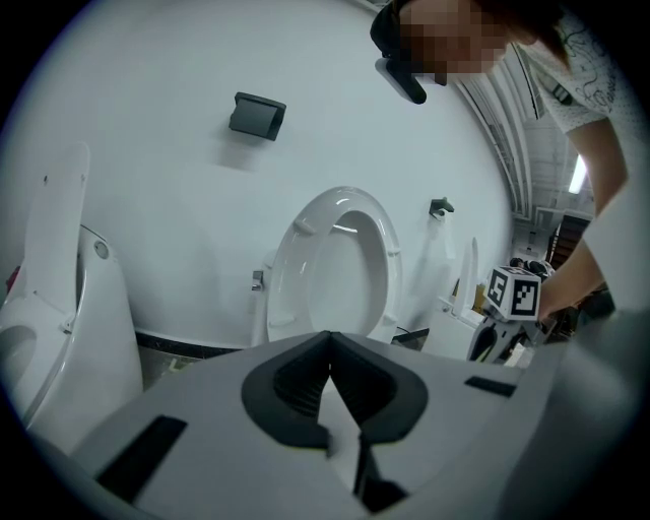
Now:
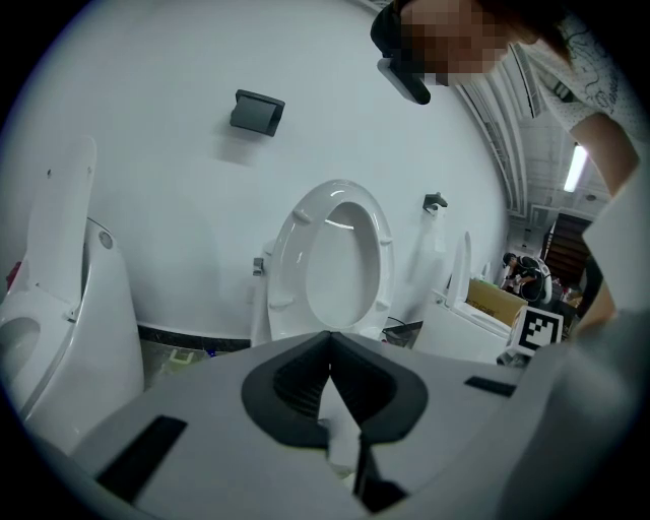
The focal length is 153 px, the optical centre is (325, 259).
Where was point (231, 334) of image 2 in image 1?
[231, 344]
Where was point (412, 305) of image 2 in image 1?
[418, 313]
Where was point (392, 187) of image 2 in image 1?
[398, 192]
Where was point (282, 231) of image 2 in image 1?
[283, 242]
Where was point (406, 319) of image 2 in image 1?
[411, 327]
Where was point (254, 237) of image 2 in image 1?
[255, 245]
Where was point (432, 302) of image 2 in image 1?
[438, 310]
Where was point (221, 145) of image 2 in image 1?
[221, 150]
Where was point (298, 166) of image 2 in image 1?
[300, 171]
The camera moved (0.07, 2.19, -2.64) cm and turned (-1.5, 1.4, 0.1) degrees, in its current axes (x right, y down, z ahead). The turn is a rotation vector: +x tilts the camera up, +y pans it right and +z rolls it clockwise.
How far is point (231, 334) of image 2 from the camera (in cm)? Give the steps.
Match in image 1: (231, 344)
Lens distortion: too large to triangulate
Depth ≈ 61.6 cm
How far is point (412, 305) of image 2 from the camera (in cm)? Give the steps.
Match in image 1: (418, 313)
Lens distortion: too large to triangulate
Depth ≈ 114.6 cm
